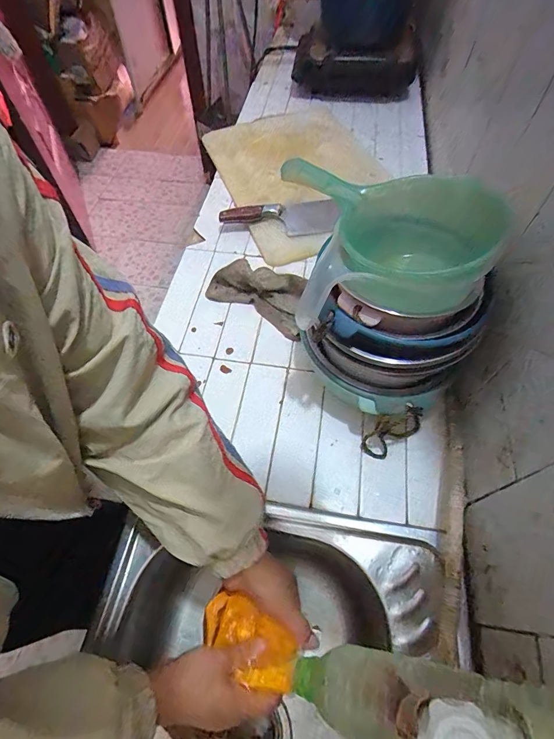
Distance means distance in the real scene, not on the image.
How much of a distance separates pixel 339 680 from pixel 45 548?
0.364 metres

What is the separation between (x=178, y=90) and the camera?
2.332 metres

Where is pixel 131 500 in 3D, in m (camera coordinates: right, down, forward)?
(-0.143, 0.128, 0.366)

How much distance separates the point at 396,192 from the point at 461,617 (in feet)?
1.683

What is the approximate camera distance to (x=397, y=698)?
270 millimetres

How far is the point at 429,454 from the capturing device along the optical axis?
1.778ft

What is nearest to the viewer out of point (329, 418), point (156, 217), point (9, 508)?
point (9, 508)

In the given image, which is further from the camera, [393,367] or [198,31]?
[198,31]

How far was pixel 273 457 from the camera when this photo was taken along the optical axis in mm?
521

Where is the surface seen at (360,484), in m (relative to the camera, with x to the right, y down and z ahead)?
(0.111, 0.153, 0.498)

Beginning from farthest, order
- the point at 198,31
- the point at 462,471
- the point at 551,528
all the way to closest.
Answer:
the point at 198,31 → the point at 462,471 → the point at 551,528

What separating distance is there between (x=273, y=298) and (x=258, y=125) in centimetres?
52.8

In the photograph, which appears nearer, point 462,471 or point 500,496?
point 500,496

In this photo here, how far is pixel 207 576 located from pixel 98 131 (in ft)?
7.570

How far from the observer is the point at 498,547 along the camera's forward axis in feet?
1.295

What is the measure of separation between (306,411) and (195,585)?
31.6 cm

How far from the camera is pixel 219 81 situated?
4.690 feet

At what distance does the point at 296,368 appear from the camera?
23.11 inches

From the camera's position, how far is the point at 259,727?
49.5cm

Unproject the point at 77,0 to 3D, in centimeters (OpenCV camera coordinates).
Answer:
(-95.0, -175.5, 178.0)

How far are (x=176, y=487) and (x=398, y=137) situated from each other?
948 millimetres

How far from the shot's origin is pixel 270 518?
1.551ft

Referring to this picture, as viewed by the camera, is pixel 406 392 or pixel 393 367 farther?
pixel 406 392
